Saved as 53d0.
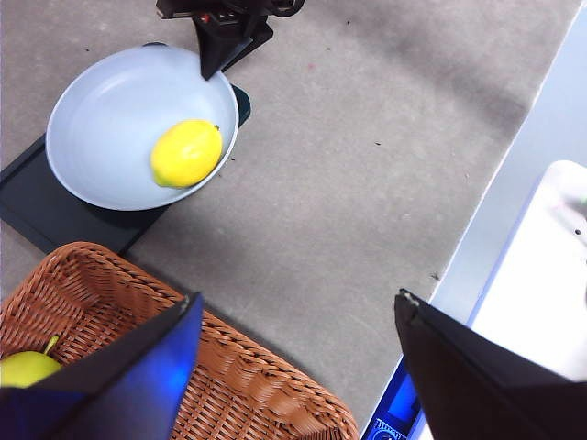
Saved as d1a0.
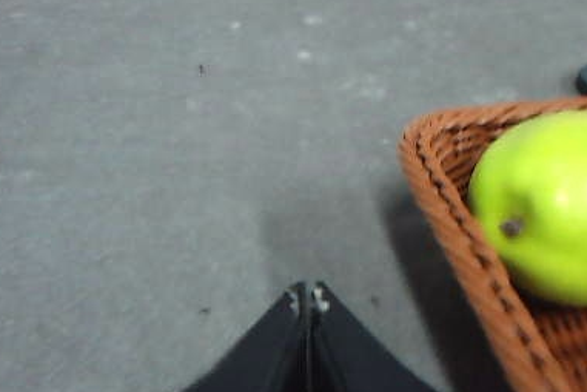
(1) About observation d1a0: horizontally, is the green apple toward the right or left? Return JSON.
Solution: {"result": "right"}
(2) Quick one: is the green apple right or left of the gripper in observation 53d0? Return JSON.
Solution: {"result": "left"}
